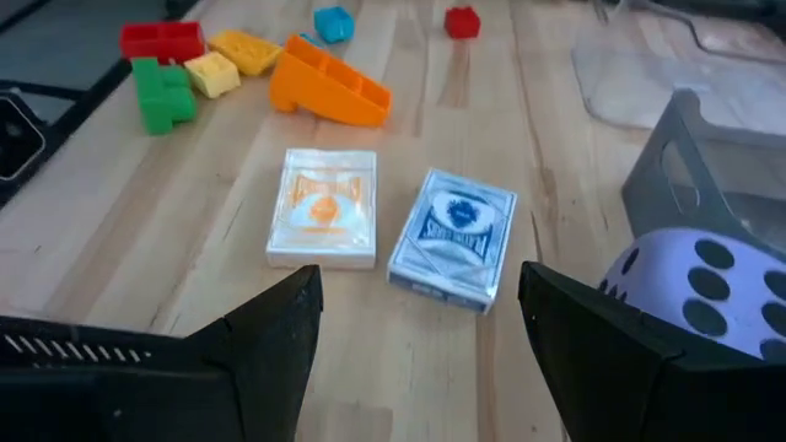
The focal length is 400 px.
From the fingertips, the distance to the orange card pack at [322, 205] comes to 17.0 cm.
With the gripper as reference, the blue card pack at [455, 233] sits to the right.
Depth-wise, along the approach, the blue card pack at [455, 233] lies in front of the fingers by 14.4 cm.
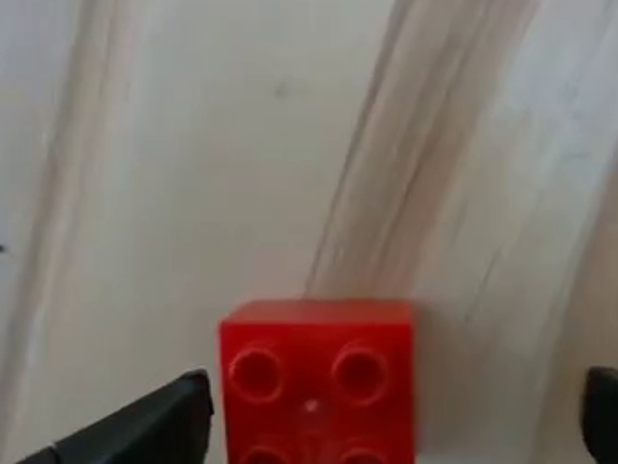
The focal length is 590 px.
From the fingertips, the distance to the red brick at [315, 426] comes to 3.0 cm.
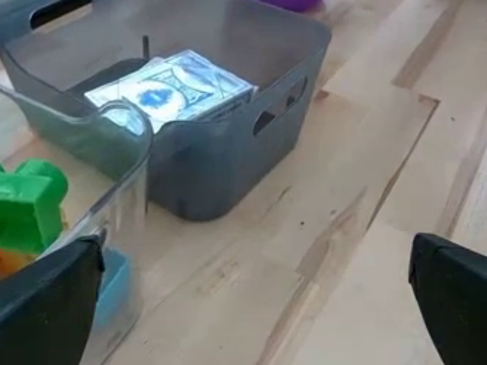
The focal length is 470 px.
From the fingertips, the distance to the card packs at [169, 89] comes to 21.2 cm.
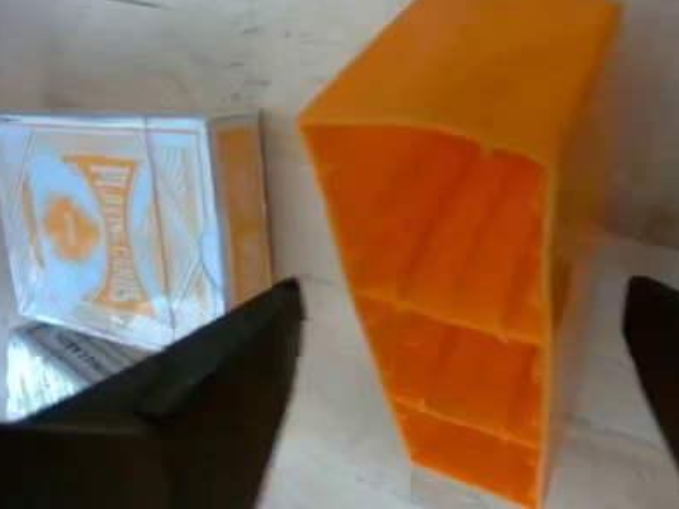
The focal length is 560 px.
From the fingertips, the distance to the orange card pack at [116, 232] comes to 9.4 cm.
